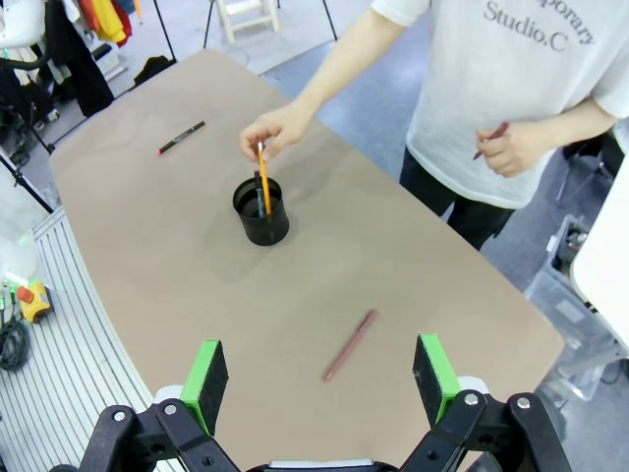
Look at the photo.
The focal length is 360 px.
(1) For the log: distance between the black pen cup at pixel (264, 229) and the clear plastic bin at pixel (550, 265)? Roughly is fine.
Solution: approximately 140 cm
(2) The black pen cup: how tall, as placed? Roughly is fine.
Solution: approximately 9 cm
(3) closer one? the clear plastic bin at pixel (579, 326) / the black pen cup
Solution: the black pen cup
